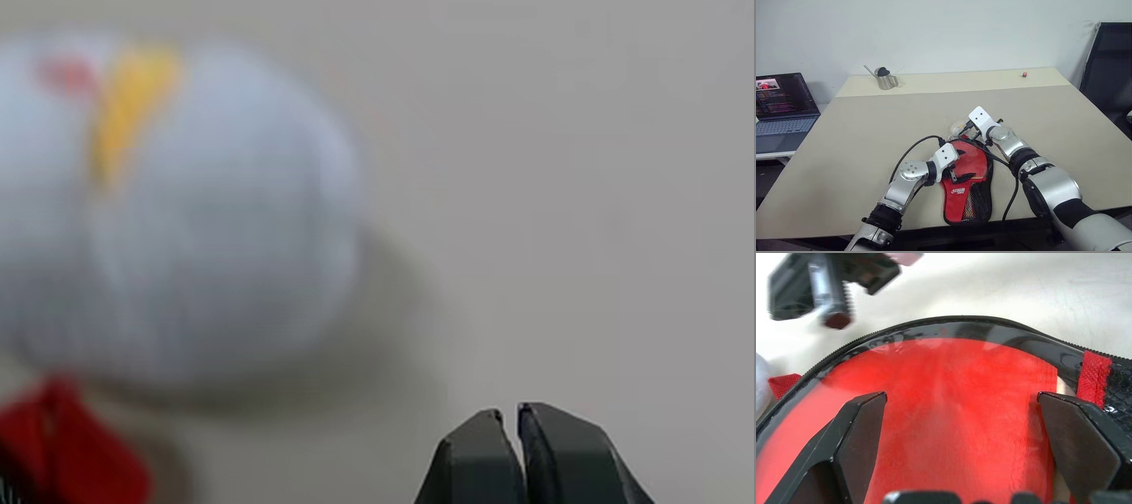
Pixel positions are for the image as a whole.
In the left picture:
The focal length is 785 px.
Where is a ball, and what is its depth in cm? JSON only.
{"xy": [112, 200], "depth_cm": 11.2}
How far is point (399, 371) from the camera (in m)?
0.17
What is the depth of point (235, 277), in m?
0.12
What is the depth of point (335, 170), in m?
0.13
